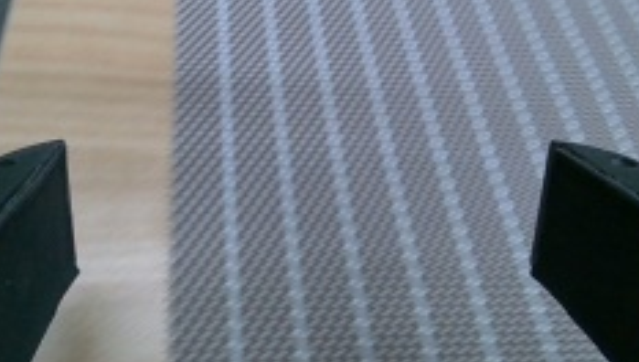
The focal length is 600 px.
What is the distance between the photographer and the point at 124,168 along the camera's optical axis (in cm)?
12.8

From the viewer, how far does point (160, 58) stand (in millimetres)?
145

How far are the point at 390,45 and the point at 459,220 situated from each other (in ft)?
0.174

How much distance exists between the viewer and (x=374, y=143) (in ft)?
0.479

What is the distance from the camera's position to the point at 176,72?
0.144m

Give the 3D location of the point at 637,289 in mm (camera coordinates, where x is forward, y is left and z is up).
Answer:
(82, -40, -14)

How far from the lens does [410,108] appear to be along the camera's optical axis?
6.05 inches

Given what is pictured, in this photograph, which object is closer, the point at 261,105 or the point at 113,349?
the point at 113,349

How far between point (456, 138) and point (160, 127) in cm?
7.3

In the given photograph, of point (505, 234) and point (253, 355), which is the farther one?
point (505, 234)

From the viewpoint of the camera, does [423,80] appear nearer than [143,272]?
No

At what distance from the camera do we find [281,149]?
0.139 meters

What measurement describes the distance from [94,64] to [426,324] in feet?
0.319

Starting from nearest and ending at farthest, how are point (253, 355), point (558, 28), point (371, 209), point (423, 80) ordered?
point (253, 355)
point (371, 209)
point (423, 80)
point (558, 28)

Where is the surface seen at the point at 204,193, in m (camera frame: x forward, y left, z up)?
(0.129, 0.026, -0.003)

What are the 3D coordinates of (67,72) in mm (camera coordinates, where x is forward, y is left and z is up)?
(137, 62, 26)

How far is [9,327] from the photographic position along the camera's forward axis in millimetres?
72

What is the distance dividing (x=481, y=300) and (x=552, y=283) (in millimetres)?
33

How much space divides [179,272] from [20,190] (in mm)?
49

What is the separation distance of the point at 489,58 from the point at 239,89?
7.1 cm

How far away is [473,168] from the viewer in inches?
5.83

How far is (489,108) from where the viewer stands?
15.9 centimetres

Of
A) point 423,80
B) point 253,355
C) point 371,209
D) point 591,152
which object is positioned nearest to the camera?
point 591,152
